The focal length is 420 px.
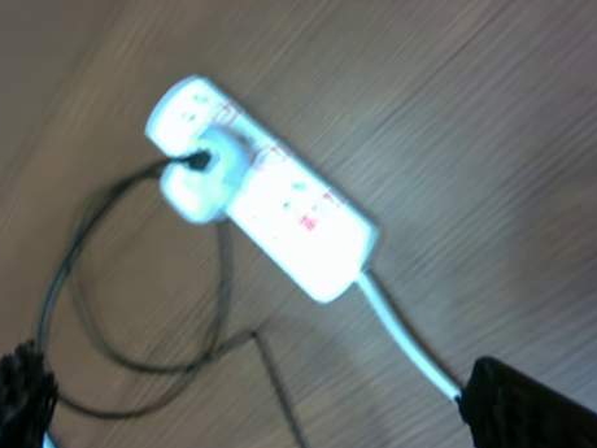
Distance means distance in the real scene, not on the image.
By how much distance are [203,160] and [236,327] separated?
148 mm

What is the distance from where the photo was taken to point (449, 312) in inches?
11.72

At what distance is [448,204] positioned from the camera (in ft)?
0.977

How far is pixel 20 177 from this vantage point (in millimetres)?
445

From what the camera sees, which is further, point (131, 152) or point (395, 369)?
point (131, 152)

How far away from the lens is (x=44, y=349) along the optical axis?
441mm

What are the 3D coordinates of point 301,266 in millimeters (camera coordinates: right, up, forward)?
(2, -31, 309)

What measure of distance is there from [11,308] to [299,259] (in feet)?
1.214

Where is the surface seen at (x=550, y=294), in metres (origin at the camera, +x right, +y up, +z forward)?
(0.159, -0.044, 0.278)

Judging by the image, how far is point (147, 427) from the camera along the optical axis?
1.296 ft

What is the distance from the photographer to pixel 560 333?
0.277 m

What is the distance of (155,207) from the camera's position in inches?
15.07

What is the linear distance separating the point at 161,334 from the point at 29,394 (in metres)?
0.323

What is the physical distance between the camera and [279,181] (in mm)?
311

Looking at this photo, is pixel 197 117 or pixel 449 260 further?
pixel 197 117

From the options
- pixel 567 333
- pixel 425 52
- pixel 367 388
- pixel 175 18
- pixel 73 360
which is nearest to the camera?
pixel 567 333

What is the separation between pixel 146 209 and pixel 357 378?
0.777ft

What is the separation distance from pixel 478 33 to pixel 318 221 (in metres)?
0.164

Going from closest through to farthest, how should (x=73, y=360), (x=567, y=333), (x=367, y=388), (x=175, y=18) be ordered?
(x=567, y=333)
(x=367, y=388)
(x=175, y=18)
(x=73, y=360)

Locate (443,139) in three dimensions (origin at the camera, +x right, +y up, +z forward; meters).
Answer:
(0.099, 0.058, 0.297)

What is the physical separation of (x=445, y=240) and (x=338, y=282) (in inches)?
3.12

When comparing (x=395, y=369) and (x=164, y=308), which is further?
(x=164, y=308)

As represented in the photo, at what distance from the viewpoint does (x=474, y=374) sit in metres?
0.097
